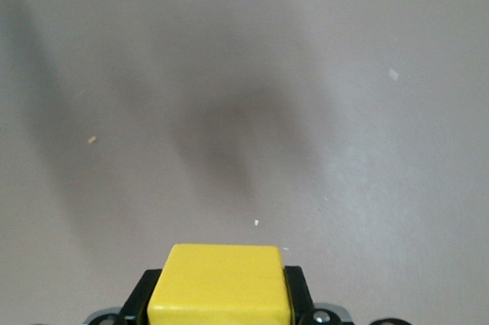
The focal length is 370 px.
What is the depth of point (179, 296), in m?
0.13
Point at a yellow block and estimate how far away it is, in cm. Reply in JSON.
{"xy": [218, 306], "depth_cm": 12.4}
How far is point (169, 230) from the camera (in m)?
0.34
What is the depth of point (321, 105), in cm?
30.4
